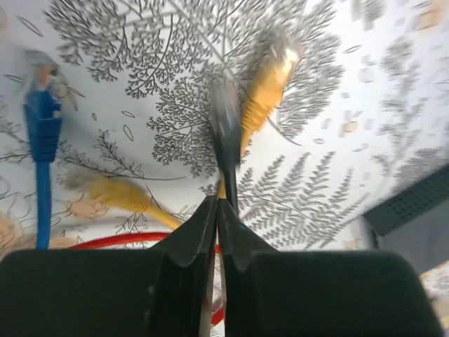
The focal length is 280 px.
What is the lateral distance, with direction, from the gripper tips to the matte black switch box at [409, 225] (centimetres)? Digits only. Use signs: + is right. +15.8
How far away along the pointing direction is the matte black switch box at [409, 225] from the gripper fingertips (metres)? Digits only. 0.029
